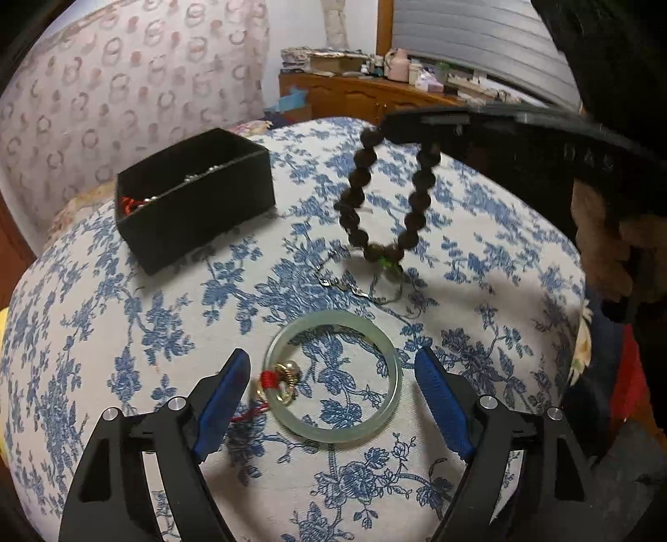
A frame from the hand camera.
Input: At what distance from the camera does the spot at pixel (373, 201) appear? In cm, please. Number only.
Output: 23.0
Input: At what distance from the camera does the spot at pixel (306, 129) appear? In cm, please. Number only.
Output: 36.5
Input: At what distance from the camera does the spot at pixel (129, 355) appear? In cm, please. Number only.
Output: 12.6
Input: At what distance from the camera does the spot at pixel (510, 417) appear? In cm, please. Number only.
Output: 6.0
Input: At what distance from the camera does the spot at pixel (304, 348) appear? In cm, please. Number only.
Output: 13.9
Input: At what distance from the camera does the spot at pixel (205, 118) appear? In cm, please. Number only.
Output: 151.6
